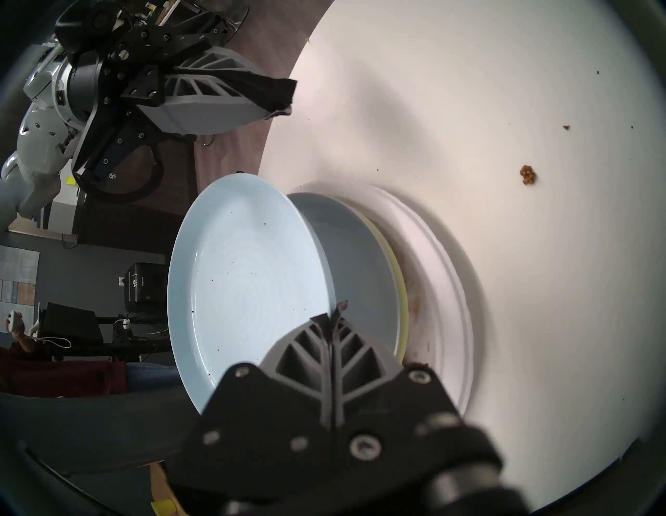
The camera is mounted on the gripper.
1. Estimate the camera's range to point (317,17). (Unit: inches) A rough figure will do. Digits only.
63
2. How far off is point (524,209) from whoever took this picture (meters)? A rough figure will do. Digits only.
0.14
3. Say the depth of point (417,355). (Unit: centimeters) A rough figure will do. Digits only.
16
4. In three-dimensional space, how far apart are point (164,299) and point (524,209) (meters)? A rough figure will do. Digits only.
2.11
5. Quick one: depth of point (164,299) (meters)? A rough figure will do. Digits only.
1.74
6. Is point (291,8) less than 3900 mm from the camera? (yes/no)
Yes
